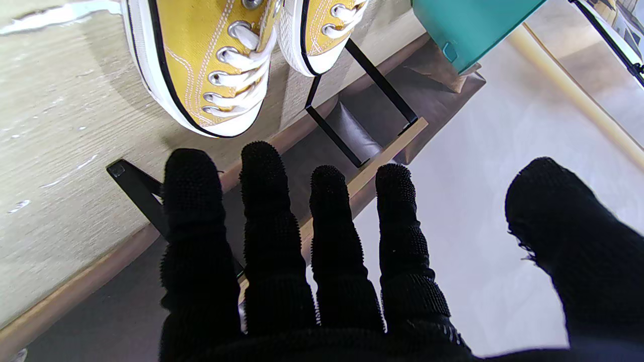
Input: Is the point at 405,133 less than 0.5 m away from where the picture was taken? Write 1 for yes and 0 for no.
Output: 1
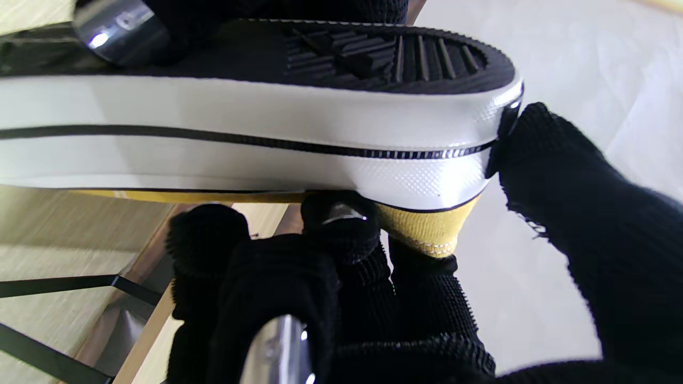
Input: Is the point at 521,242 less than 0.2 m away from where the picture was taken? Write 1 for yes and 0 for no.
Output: 0
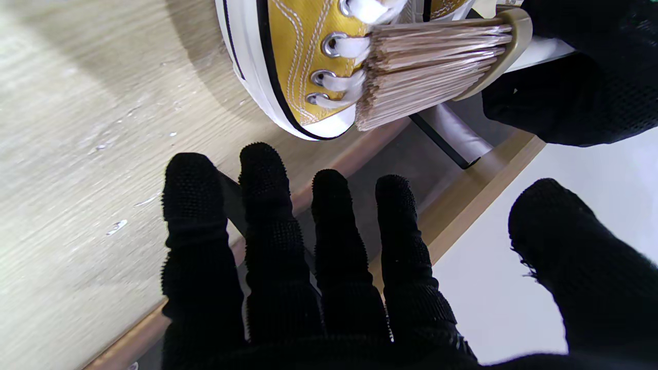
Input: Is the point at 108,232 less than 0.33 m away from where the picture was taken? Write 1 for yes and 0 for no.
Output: 1
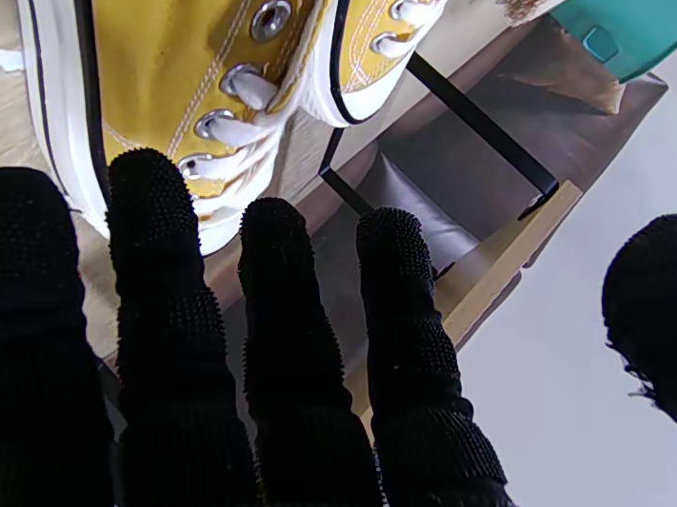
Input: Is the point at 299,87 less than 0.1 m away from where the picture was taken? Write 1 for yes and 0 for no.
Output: 0
